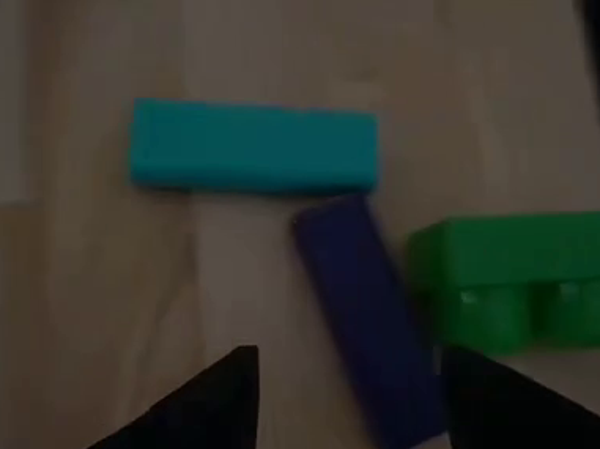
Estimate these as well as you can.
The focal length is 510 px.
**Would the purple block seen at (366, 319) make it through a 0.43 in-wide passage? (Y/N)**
N.

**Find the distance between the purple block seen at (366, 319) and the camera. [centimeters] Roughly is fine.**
15 cm.

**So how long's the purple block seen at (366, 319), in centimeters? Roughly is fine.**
7 cm.

